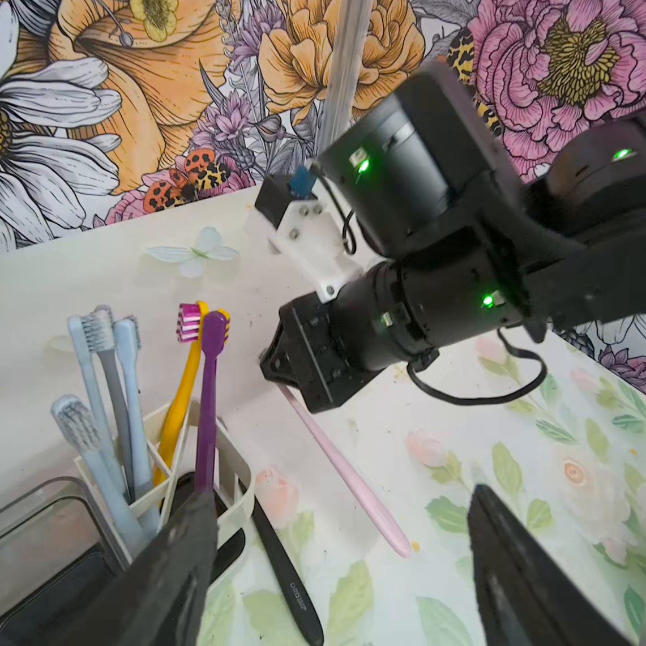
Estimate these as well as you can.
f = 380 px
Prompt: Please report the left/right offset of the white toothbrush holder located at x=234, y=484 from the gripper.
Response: left 75 mm

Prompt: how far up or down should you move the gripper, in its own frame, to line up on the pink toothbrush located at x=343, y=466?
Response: down 202 mm

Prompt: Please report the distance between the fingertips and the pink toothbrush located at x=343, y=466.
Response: approx. 274 mm

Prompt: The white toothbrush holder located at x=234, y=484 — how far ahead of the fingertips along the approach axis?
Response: approx. 114 mm

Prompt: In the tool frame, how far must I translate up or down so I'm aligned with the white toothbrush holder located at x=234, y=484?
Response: down 135 mm

